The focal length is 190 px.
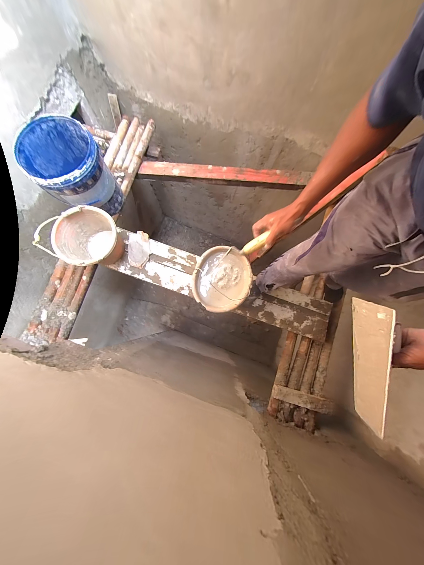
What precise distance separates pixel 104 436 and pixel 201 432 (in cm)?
26.5

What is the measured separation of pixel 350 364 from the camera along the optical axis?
46.41 inches

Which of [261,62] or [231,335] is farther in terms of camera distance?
[231,335]

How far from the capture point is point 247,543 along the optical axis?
306mm

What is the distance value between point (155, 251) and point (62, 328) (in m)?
0.591

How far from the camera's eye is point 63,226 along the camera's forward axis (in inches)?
32.49

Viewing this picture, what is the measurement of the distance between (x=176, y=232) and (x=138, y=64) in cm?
158.0

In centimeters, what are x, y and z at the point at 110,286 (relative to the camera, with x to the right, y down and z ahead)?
(-102.3, 3.8, 191.4)

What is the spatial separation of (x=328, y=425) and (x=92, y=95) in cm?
210.9

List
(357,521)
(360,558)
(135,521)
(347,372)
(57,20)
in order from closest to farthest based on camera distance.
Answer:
(135,521) < (360,558) < (357,521) < (57,20) < (347,372)

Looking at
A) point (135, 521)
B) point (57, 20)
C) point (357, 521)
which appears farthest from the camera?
point (57, 20)

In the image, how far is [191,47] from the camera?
2.643 ft

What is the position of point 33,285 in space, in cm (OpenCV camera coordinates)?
(-108.0, 1.9, 115.4)

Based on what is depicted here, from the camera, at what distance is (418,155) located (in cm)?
34.5

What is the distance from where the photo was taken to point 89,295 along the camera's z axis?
5.753 feet

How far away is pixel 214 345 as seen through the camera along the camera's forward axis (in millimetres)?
2192

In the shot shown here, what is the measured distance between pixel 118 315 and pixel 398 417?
2302mm

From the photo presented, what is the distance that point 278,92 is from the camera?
0.880 metres

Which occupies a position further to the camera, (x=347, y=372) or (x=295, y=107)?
(x=347, y=372)

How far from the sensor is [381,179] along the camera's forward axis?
0.378 m

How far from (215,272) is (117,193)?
65.5 centimetres

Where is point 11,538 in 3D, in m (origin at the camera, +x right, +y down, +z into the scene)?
(-0.254, 0.324, 0.241)
